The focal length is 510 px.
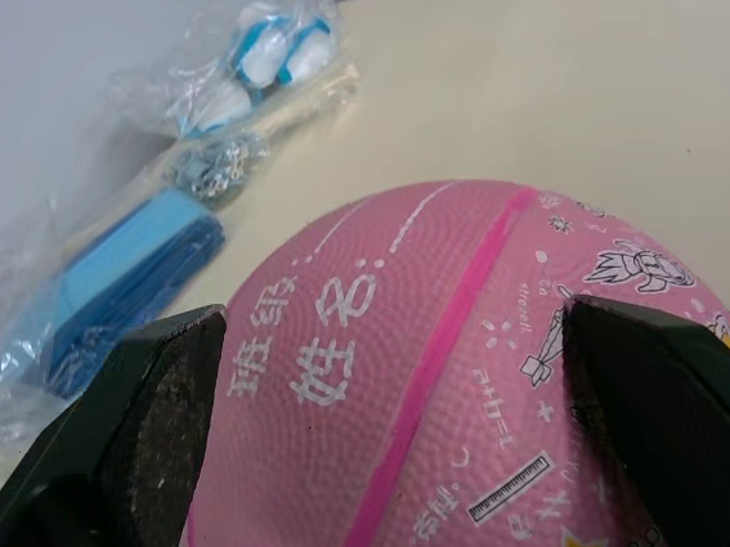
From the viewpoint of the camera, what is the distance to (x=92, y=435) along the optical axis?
0.060 m

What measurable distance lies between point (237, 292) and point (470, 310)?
2.71 inches

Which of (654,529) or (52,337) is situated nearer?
(654,529)

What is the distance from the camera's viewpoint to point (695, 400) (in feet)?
0.223

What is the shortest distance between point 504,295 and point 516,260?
0.011 m

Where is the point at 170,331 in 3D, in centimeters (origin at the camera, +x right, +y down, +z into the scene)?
(-3.1, 0.9, 8.1)

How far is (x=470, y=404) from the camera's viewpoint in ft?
0.294

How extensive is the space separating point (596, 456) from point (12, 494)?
86 millimetres

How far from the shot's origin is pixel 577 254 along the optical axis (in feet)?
0.368

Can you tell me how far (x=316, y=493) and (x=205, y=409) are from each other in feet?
0.085

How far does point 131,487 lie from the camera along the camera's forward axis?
0.063 m

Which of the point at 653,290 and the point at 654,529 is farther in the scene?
the point at 653,290

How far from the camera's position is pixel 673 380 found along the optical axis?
0.072m

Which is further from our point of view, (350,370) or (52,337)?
(52,337)

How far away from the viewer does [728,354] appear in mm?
71

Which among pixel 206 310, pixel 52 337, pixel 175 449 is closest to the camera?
pixel 175 449

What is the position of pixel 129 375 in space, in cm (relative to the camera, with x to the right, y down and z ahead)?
(-3.2, 1.4, 6.8)

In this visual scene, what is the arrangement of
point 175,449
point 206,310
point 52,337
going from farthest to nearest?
point 52,337
point 206,310
point 175,449

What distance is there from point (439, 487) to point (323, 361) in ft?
0.107

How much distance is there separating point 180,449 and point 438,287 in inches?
2.18

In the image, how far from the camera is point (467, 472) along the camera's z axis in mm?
85

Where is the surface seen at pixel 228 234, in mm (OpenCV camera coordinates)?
(-116, -33, 429)

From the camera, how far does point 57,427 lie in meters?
0.063
